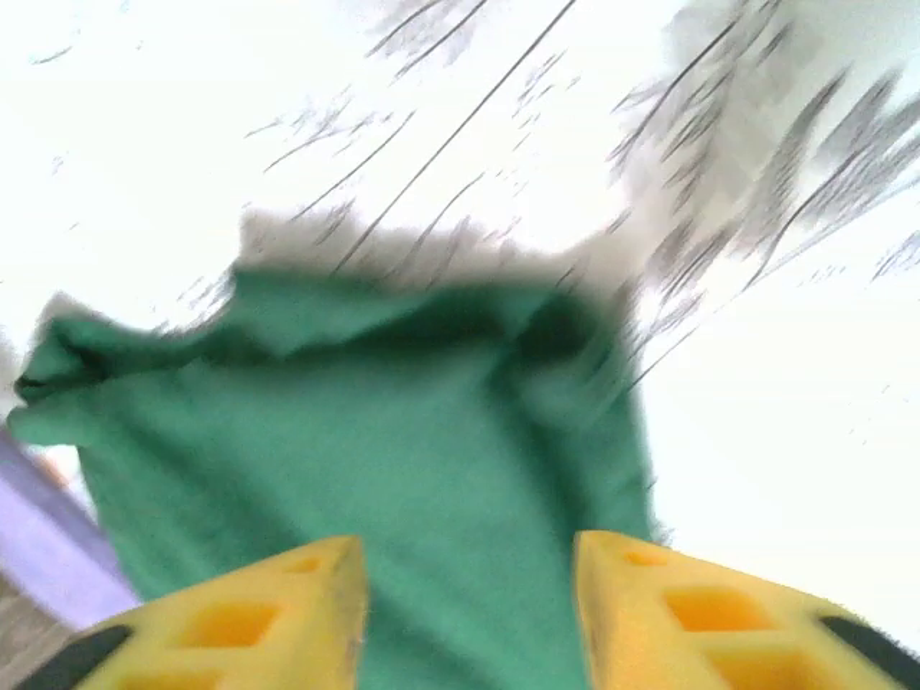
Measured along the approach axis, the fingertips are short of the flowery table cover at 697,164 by 0.026 m.
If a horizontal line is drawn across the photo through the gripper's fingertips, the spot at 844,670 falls below it.
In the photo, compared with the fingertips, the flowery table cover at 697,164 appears higher.
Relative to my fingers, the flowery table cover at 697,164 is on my right.
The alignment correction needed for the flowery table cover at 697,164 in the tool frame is 0.037 m right and 0.060 m up.
